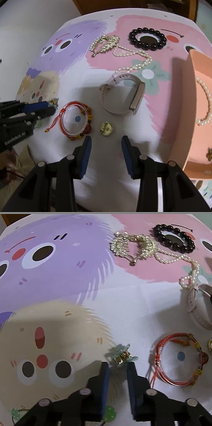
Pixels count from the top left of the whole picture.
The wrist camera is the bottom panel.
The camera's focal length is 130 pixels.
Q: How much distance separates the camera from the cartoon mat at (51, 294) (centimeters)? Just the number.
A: 15.8
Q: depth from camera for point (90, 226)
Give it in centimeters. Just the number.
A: 21.7
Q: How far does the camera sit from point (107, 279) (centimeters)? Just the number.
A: 16.3
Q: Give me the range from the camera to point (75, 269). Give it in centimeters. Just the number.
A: 17.2
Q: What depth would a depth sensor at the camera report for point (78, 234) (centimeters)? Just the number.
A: 20.7
